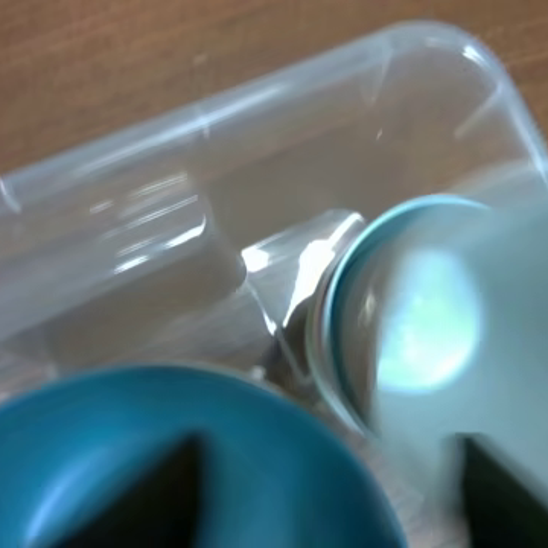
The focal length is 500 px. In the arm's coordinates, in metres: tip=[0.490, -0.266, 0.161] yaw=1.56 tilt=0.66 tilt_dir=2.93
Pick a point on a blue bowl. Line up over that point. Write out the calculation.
Blue bowl: pixel (26, 474)
Spot straight below the gripper: (299, 417)
Gap right in the image: about -0.097 m
Gap up in the image: about -0.024 m
Image right, in the arm's axes = (cos(yaw), sin(yaw)) = (cos(1.56), sin(1.56)) = (0.011, 1.000)
Image up, in the arm's axes = (-sin(yaw), cos(yaw)) = (-1.000, 0.011)
Move = gap right * image right + gap up * image up = -0.097 * (0.011, 1.000) + (-0.024) * (-1.000, 0.011) = (0.023, -0.097) m
New position = tip + move = (0.490, -0.266) + (0.023, -0.097) = (0.513, -0.363) m
Distance to move = sqrt(0.023^2 + (-0.097)^2) = 0.100 m
Already lined up (within 0.02 m)? 0.100 >= 0.02, so no
